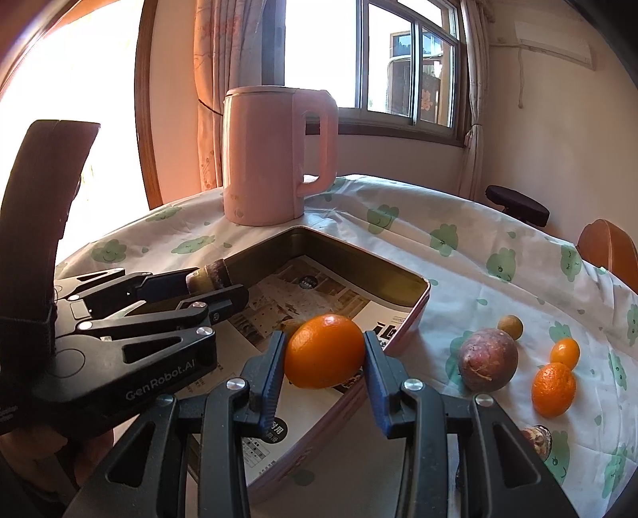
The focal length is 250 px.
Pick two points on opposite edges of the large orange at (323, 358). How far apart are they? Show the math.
Physical size ~ 3.4 cm
Edge pixels: (320, 314), (326, 388)
Size in the image = sqrt((326 - 320)**2 + (388 - 314)**2) = 74 px
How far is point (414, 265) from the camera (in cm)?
27.8
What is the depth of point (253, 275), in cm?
23.7
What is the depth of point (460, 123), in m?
1.60
